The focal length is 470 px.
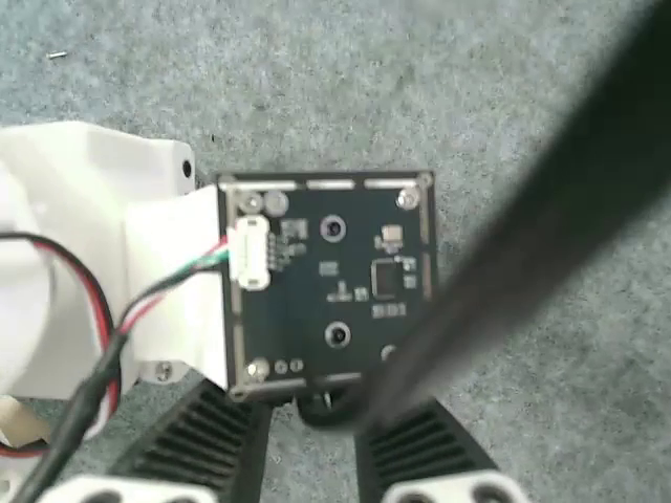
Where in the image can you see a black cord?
(503,220)

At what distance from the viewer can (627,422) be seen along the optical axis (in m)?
0.22

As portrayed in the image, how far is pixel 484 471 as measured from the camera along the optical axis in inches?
3.03

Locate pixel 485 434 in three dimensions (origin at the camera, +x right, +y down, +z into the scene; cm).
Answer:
(6.5, 8.5, 22.2)

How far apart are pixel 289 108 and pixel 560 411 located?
0.19 m

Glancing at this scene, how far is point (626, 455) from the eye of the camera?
8.67 inches

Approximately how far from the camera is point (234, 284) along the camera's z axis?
0.09 metres

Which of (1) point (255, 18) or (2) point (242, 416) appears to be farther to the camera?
(1) point (255, 18)

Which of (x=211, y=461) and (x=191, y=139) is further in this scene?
(x=191, y=139)

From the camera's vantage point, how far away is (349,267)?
0.10 m

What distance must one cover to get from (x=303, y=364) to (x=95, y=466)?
0.18 m

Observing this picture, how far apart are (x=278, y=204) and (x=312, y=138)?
137 mm

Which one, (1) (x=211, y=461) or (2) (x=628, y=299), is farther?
(2) (x=628, y=299)

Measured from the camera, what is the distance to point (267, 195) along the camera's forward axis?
95 mm

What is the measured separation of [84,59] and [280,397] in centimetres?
21.1

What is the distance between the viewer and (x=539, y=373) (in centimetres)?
22.2

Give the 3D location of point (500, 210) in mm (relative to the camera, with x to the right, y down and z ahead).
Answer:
(73, -20, 224)

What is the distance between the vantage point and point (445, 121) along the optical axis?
22.5 centimetres
